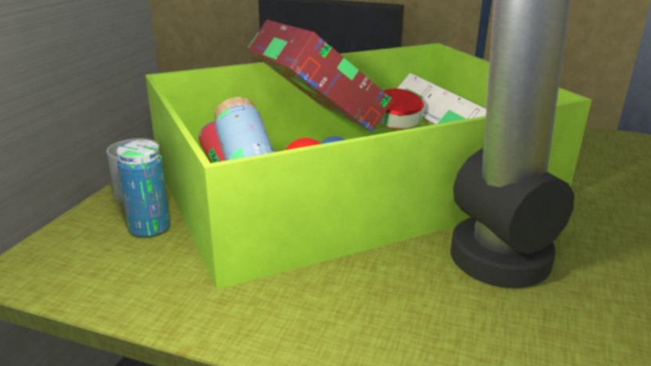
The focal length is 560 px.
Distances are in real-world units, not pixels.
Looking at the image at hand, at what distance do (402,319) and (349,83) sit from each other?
1.230 ft

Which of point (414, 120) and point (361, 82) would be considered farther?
point (414, 120)

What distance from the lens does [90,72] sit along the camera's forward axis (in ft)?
4.292

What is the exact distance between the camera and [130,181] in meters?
0.764

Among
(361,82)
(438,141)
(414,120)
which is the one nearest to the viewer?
(438,141)

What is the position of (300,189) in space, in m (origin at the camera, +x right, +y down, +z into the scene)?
(-0.031, 0.008, 0.696)

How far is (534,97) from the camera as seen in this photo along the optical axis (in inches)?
24.37

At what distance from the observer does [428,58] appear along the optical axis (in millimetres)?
1176

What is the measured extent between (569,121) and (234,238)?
21.27 inches

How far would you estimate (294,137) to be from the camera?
3.663 feet

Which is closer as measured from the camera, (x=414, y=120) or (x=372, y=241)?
(x=372, y=241)

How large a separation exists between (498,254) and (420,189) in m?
0.139

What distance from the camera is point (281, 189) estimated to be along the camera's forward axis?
2.247 ft

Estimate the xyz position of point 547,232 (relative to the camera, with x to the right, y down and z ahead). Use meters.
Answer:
(0.278, 0.061, 0.699)

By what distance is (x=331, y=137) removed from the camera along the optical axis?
3.197 ft

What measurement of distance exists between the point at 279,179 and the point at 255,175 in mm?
33

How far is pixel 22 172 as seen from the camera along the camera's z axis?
3.831 ft

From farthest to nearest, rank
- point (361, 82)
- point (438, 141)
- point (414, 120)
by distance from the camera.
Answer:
1. point (414, 120)
2. point (361, 82)
3. point (438, 141)

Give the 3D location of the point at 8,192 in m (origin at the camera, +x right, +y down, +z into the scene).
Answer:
(-0.647, 0.019, 1.141)

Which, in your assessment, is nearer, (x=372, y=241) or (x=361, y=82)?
(x=372, y=241)

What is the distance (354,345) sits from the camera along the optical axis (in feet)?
2.036

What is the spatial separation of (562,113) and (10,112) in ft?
3.354

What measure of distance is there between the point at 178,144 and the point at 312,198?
0.208 m
